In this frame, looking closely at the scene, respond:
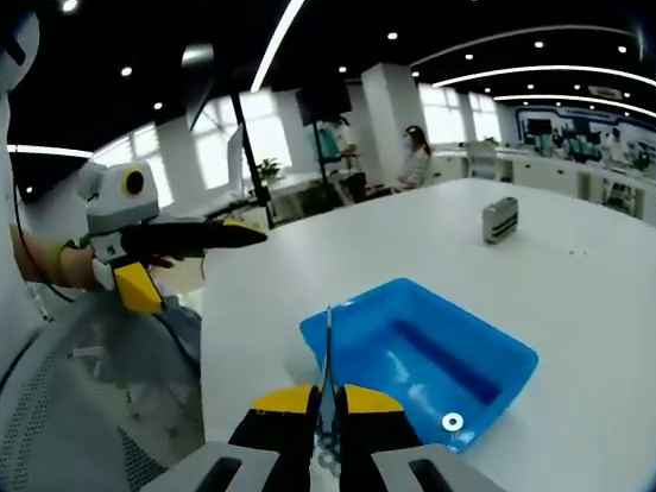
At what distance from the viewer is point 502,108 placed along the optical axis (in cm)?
475.2

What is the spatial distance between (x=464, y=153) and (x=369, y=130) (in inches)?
83.86

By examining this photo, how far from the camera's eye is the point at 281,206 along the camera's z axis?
3.060m

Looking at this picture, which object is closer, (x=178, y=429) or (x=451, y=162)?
(x=178, y=429)

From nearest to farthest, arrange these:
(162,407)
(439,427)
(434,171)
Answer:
(439,427), (162,407), (434,171)

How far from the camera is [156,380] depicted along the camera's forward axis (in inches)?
6.95

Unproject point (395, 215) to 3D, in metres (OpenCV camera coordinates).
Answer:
(0.177, -0.081, 0.647)

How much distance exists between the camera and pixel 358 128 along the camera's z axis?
13.875 feet

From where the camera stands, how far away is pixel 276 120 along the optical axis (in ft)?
12.691

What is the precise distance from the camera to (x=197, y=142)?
137.96 inches

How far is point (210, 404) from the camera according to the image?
189mm

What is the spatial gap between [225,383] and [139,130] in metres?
4.687

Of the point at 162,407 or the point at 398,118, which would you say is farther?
the point at 398,118

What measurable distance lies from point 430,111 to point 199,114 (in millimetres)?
4899

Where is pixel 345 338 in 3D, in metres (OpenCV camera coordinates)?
(0.017, 0.089, 0.231)

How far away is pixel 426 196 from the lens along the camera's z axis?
2.577 feet

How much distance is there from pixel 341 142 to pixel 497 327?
1935mm

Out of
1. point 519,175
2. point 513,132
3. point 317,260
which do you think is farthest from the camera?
point 513,132

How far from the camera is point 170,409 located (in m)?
0.162

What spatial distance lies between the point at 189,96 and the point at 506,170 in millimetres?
2797

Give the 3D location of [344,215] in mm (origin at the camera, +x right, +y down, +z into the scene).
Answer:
(47, -90, 741)

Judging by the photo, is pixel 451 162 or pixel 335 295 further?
pixel 451 162

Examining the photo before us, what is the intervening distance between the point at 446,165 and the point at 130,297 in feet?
11.064
